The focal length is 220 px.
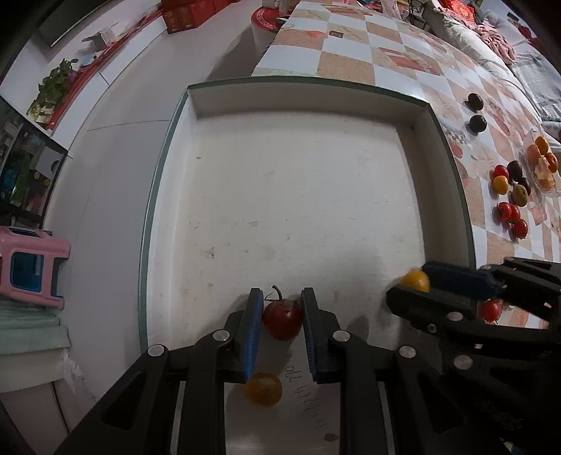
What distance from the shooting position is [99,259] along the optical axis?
70.3 centimetres

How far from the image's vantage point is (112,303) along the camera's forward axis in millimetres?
672

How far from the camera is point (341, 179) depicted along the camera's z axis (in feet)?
0.48

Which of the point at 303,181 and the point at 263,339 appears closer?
the point at 263,339

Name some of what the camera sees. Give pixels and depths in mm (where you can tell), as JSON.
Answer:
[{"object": "pink stool", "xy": [32, 266]}, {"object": "white tray", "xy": [295, 105], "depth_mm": 158}, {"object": "red tomato", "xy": [282, 319], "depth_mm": 109}]

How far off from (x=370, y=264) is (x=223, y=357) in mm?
105

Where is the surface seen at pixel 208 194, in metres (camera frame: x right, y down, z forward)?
(-0.053, -0.032, 0.144)

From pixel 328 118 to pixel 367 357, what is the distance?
0.564ft

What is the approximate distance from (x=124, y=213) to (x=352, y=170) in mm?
949

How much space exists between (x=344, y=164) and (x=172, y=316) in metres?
0.16

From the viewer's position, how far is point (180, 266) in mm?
133

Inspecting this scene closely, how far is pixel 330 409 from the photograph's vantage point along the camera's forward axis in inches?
4.43

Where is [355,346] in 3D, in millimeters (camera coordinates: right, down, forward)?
(27, 40, 70)

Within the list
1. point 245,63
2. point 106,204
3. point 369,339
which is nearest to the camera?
point 369,339

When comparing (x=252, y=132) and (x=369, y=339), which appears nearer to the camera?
(x=369, y=339)

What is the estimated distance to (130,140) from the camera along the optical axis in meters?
0.81

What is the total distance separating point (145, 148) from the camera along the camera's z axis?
80.2cm

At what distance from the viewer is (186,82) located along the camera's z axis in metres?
0.88
